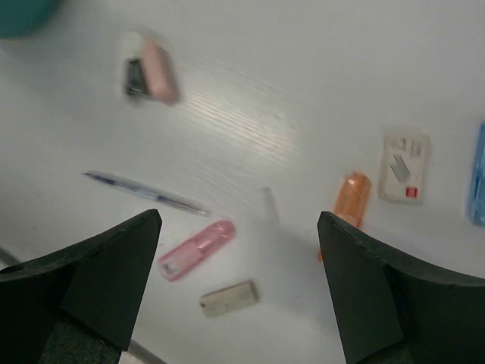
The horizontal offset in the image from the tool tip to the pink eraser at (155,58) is 8.7 cm left.
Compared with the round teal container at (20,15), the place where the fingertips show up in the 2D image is lower.
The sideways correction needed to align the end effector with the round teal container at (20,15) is 22.0 cm left.
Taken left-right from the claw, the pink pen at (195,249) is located 4.8 cm left.
